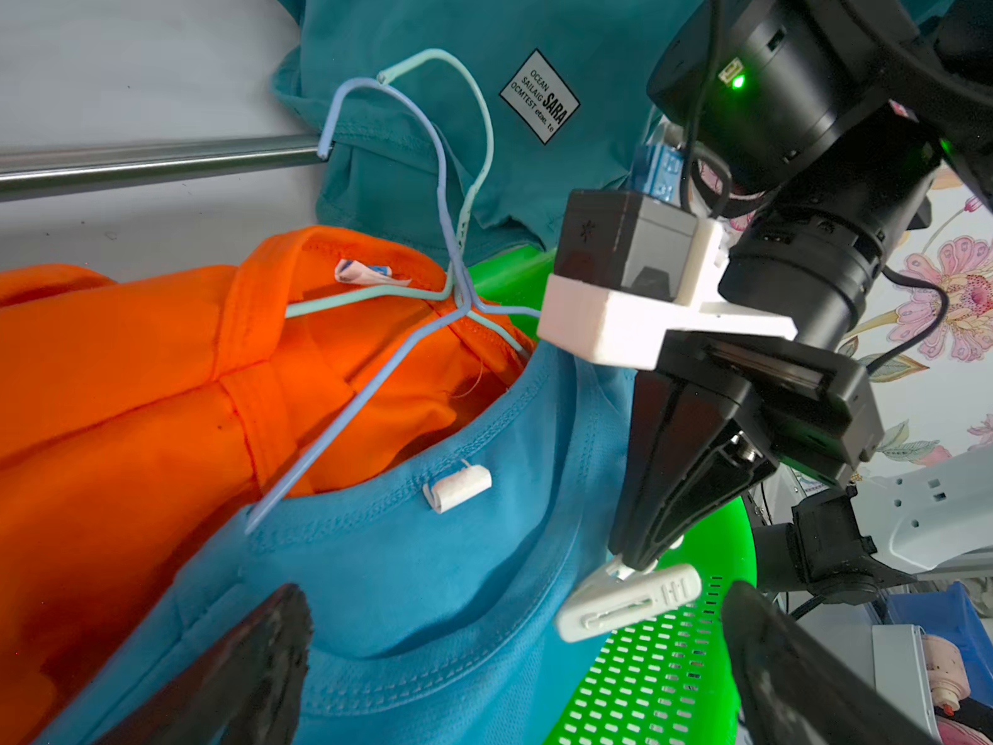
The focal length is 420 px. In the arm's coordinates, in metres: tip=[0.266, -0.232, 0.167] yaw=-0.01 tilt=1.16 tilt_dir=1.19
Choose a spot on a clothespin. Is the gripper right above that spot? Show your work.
Clothespin: at (628, 602)
Where the gripper would land: (401, 620)
Error right in the image ~ 0.084 m
Error up in the image ~ 0.008 m
Image right, in the arm's axes = (cos(yaw), sin(yaw)) = (cos(-0.01), sin(-0.01)) = (1.000, -0.010)
Image up, in the arm's axes = (-sin(yaw), cos(yaw)) = (0.010, 1.000)
Move = error right * image right + error up * image up = 0.084 * (1.000, -0.010) + 0.008 * (0.010, 1.000) = (0.084, 0.007) m
New position = tip + move = (0.266, -0.232) + (0.084, 0.007) = (0.350, -0.225) m
Distance to move = sqrt(0.084**2 + 0.007**2) = 0.084 m
Lined up (within 0.02 m)? 0.084 >= 0.02, so no
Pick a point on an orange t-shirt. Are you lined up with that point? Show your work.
Orange t-shirt: at (84, 392)
Where the gripper would land: (401, 620)
Error right in the image ~ -0.088 m
Error up in the image ~ 0.035 m
Image right, in the arm's axes = (cos(yaw), sin(yaw)) = (cos(-0.01), sin(-0.01)) = (1.000, -0.010)
Image up, in the arm's axes = (-sin(yaw), cos(yaw)) = (0.010, 1.000)
Move = error right * image right + error up * image up = -0.088 * (1.000, -0.010) + 0.035 * (0.010, 1.000) = (-0.088, 0.036) m
New position = tip + move = (0.266, -0.232) + (-0.088, 0.036) = (0.178, -0.196) m
Distance to move = sqrt((-0.088)**2 + 0.036**2) = 0.095 m
Lined up (within 0.02 m)? 0.095 >= 0.02, so no
